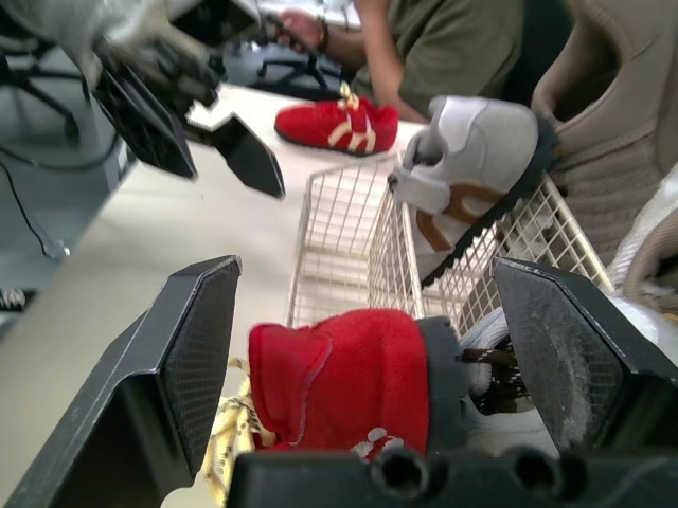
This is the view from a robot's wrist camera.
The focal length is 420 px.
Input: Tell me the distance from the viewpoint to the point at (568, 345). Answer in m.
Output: approximately 0.073 m
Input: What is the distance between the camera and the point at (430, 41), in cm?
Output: approximately 79.0 cm
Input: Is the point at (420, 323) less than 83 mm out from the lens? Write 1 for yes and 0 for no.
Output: 0
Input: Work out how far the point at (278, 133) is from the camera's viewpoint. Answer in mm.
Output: approximately 540 mm
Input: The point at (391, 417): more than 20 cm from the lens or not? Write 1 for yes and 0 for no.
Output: 0
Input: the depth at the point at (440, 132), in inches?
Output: approximately 8.8 in
